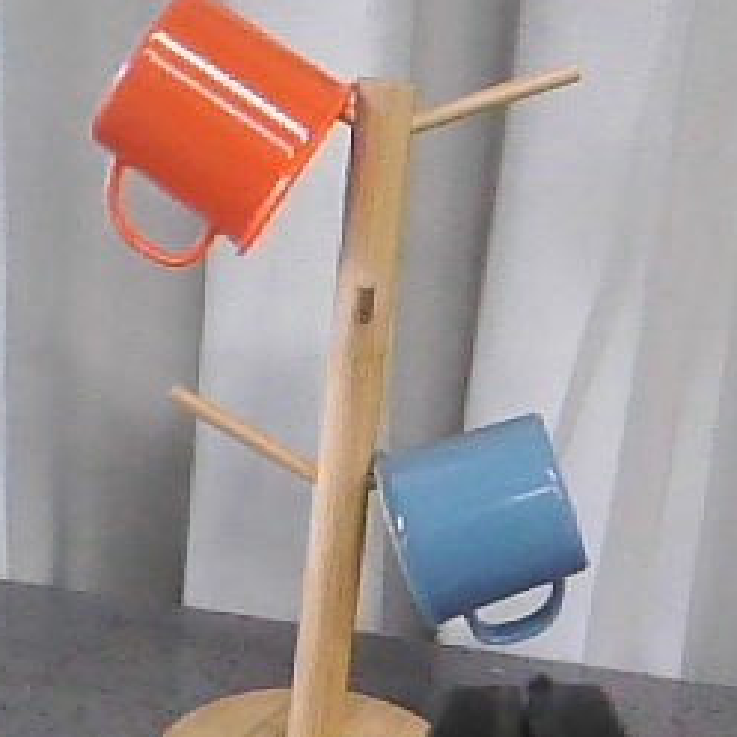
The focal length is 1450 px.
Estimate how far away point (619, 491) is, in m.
0.705
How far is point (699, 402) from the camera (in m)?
0.698
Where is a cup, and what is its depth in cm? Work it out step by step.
Position in the image: (215, 108)
Edge pixels: (115, 81), (283, 193)
Size in the image = sqrt((283 - 115)**2 + (193 - 81)**2) = 202 px
Physical size ~ 6.8 cm
Distance = focal length * physical size / size in the image = 1450 * 6.8 / 202 = 48.8 cm
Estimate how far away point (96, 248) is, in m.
0.727
